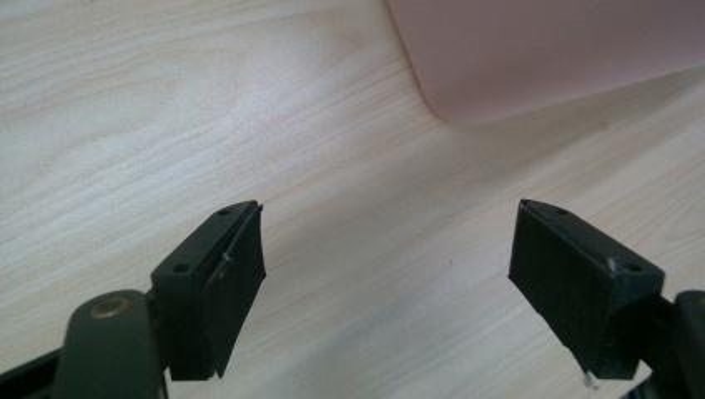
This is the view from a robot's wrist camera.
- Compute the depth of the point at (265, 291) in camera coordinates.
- 16.0 centimetres
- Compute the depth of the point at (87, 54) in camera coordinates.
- 13.9 centimetres
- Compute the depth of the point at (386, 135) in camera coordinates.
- 17.0 centimetres
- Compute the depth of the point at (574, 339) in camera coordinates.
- 7.7 centimetres
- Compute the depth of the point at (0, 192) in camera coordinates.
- 13.4 centimetres
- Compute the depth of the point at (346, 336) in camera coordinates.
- 17.0 centimetres
